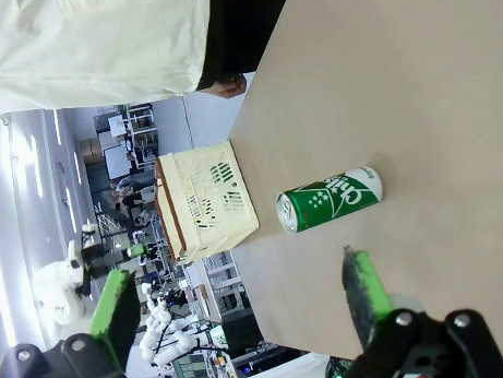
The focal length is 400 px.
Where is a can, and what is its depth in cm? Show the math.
Pixel: (311, 205)
Opposite edges: (323, 180), (335, 217)
Apparent size = sqrt((335 - 323)**2 + (217 - 180)**2) = 39 px
Actual size ~ 4.8 cm
Distance = focal length * actual size / apparent size = 400 * 4.8 / 39 = 49.2 cm
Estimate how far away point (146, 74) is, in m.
0.770
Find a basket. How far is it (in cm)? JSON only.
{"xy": [204, 203], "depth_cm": 97.6}
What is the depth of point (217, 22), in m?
0.726
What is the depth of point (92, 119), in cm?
547.4
